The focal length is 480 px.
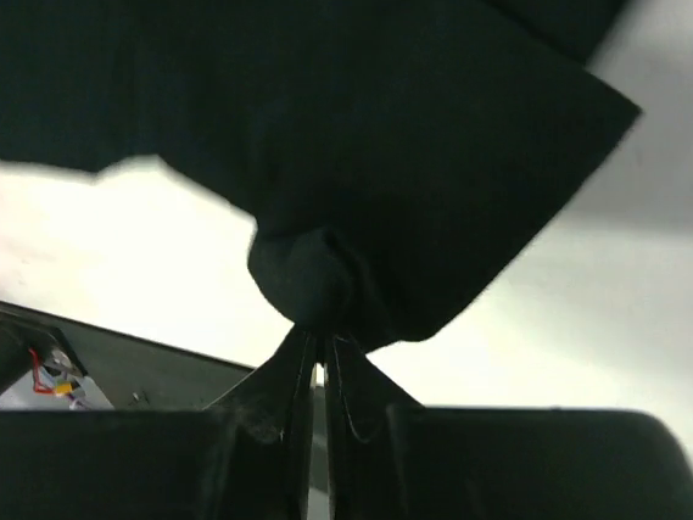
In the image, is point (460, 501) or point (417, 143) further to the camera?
point (417, 143)

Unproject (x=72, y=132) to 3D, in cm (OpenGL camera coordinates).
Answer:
(-14.6, 6.8, -24.5)

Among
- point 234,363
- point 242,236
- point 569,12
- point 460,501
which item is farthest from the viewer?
point 234,363

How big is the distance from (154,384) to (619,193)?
405 mm

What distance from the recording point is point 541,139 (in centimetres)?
15.1

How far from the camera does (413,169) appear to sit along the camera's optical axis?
0.172 metres

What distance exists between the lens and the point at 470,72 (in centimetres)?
14.9

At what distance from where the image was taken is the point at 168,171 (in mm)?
232

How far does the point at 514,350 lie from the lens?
20.2 centimetres

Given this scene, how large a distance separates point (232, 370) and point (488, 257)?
0.225 m

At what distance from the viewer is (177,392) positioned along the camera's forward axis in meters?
0.410

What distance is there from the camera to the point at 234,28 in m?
0.173

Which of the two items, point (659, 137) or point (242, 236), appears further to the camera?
point (242, 236)

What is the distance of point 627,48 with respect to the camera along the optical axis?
0.126m

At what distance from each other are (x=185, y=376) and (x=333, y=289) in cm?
28.6

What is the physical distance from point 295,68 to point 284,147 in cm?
3.2

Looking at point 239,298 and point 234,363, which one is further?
point 234,363

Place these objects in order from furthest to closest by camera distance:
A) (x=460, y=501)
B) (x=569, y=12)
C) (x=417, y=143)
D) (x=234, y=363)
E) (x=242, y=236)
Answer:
(x=234, y=363)
(x=242, y=236)
(x=417, y=143)
(x=569, y=12)
(x=460, y=501)

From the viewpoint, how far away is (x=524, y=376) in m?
0.209

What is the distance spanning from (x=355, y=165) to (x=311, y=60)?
0.132ft

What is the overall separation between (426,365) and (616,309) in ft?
0.307

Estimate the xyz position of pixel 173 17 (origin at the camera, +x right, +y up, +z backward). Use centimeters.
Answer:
(-6.8, 9.5, -18.2)

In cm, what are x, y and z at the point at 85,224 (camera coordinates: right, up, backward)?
(-17.8, 2.4, -31.4)
